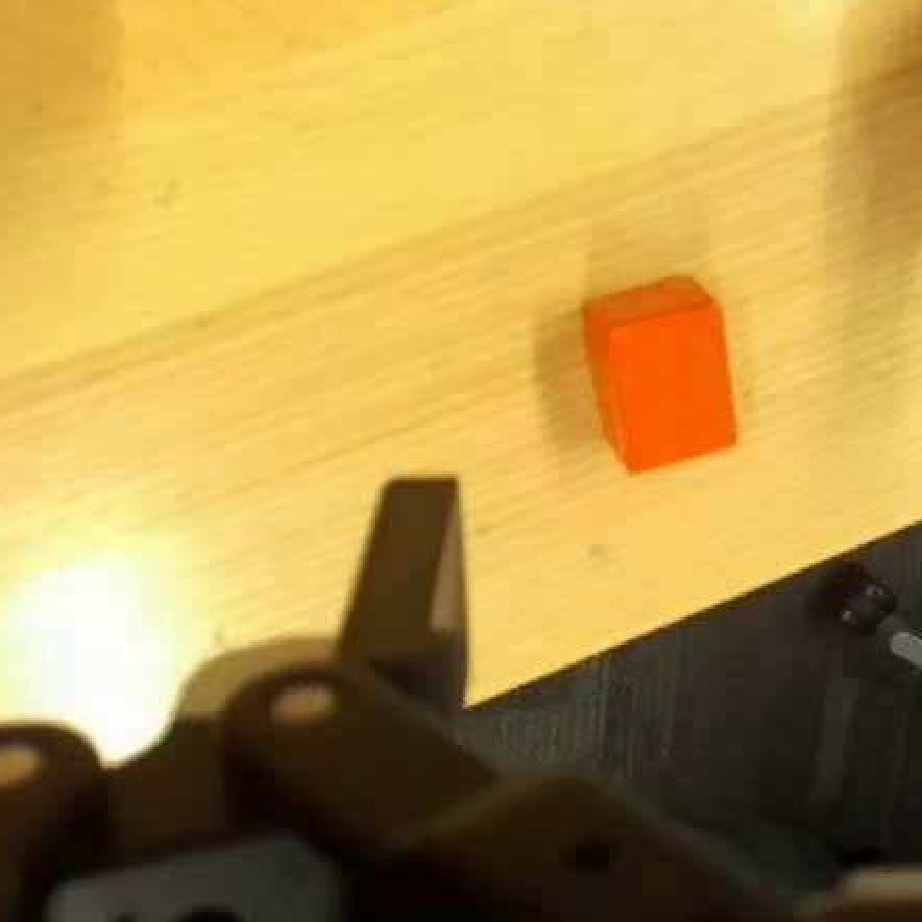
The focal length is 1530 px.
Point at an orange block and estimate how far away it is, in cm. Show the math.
Position in the image: (651, 328)
Opposite edges: (644, 286), (681, 459)
Apparent size = √((681 - 644)² + (459 - 286)²) = 177 px
Actual size ≈ 4.2 cm
Depth = focal length × actual size / apparent size = 1530 × 4.2 / 177 = 36.3 cm
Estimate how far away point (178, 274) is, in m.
0.330
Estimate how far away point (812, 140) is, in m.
0.360
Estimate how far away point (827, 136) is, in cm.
36.0
